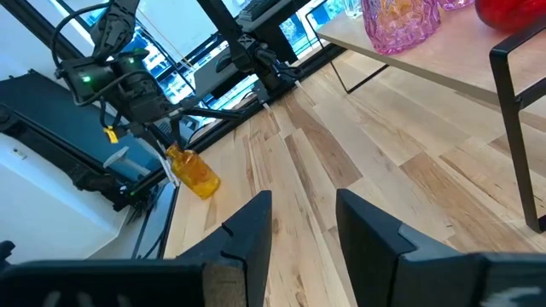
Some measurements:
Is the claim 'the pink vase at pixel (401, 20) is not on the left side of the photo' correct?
yes
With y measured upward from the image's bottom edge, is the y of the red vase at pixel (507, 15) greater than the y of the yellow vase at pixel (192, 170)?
yes
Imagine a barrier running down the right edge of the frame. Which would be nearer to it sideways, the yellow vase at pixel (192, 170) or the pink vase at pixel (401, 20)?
the pink vase
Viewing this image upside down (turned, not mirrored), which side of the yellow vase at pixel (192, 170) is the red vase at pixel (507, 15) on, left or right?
left
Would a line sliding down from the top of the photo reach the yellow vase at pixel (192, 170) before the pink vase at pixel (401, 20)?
no
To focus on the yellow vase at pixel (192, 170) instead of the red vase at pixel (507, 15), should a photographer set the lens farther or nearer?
farther
